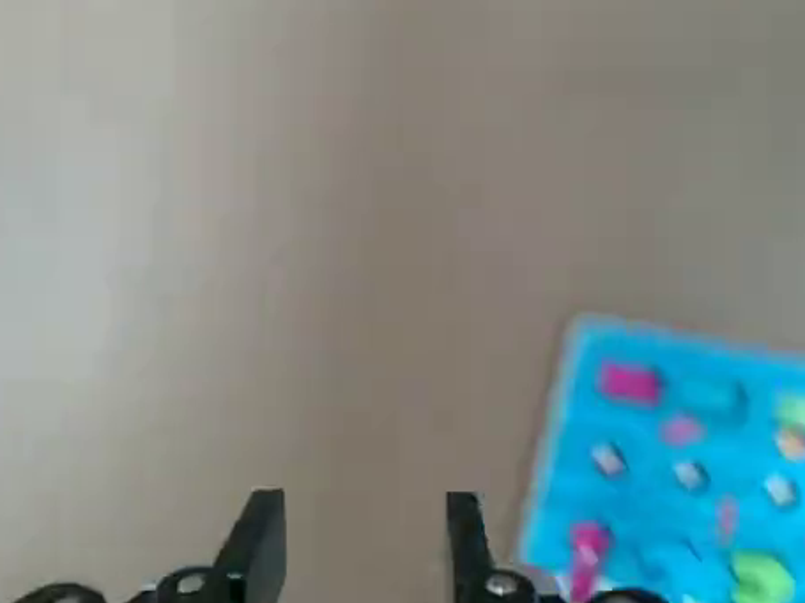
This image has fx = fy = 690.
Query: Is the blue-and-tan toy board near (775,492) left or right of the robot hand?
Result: right
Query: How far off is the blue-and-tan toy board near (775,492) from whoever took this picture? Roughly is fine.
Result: 27 cm
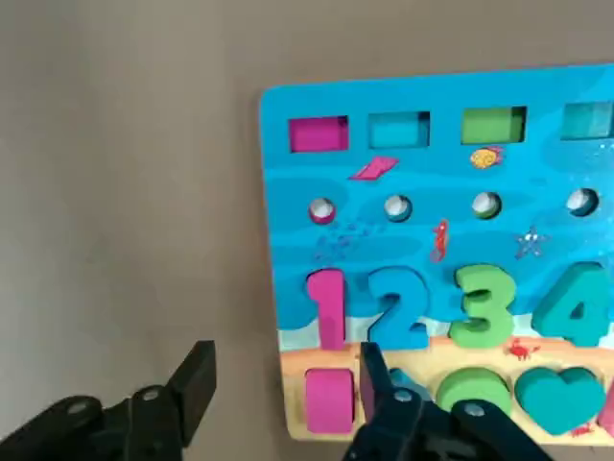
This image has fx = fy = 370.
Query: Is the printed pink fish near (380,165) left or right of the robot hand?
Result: right
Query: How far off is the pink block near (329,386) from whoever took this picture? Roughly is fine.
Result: 17 cm
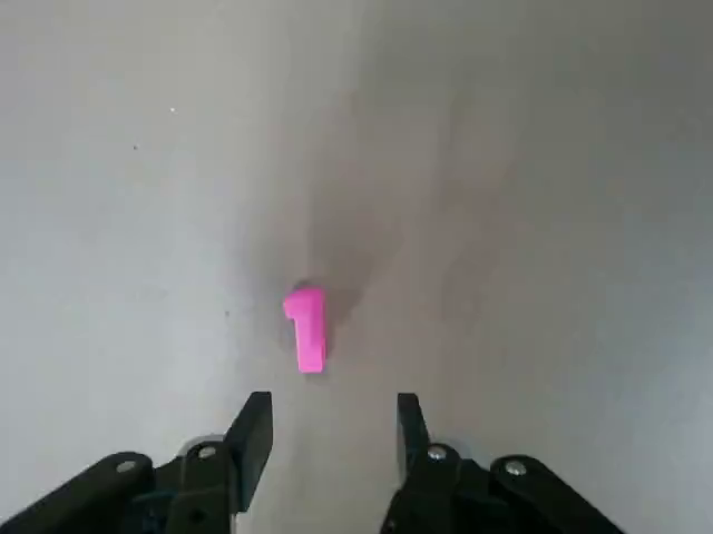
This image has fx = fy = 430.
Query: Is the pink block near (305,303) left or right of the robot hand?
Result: left
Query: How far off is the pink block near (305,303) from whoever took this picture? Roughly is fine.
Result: 19 cm
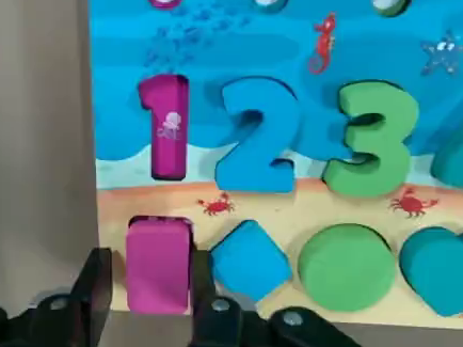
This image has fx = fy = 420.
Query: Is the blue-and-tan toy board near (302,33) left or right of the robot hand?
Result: right
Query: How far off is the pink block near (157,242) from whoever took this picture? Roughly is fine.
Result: 14 cm
